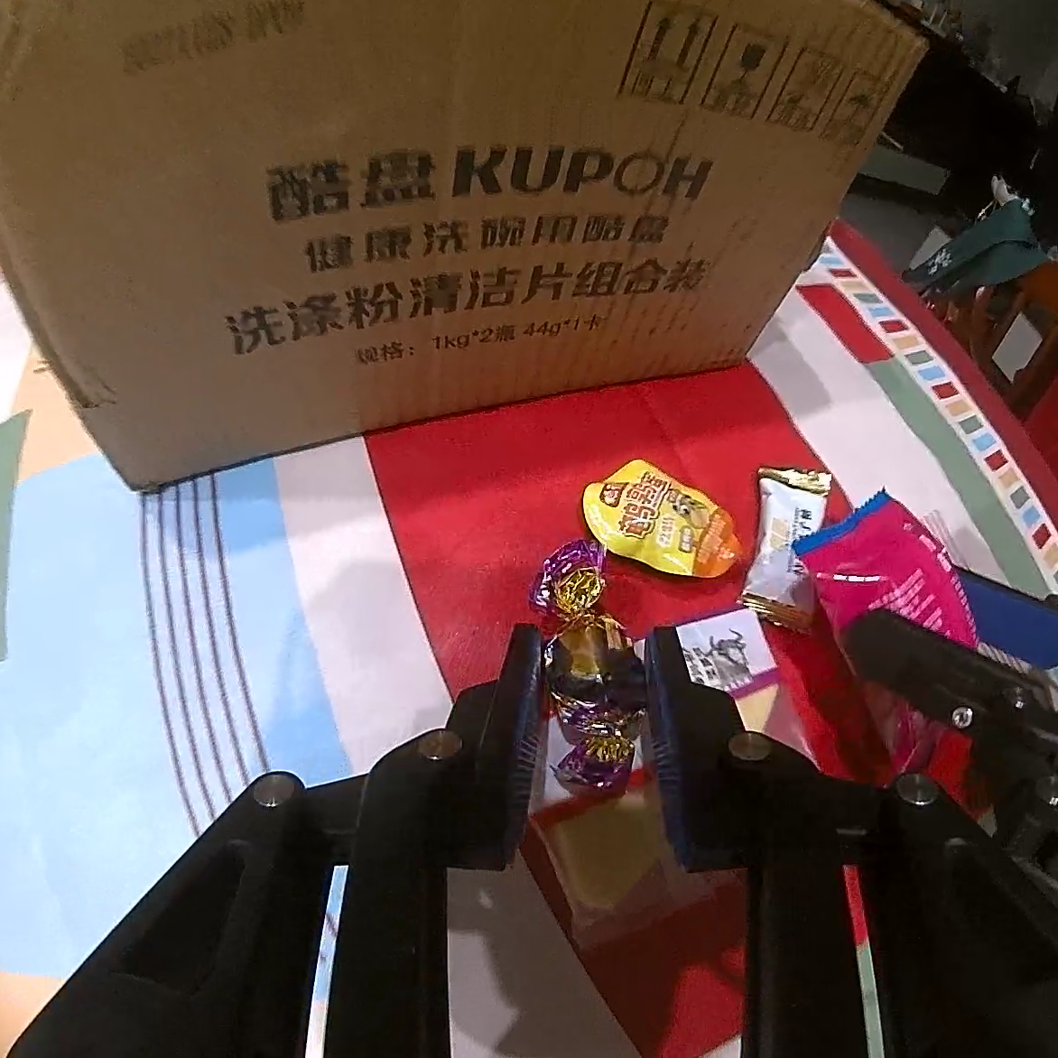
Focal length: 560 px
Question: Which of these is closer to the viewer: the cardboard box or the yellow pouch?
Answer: the cardboard box

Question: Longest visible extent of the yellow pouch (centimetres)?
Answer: roughly 5 centimeters

